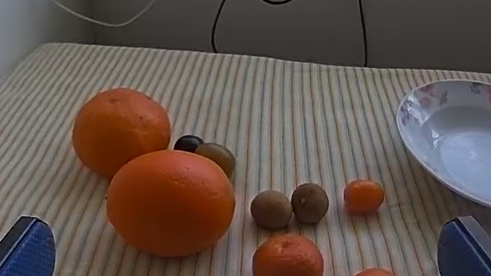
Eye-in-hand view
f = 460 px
the large orange at <170, 202> width (real) ... 7.5 centimeters
the tangerine at <286, 266> to the large orange at <170, 202> dist ... 7.2 centimeters
the tangerine at <286, 266> depth ... 22.9 centimeters
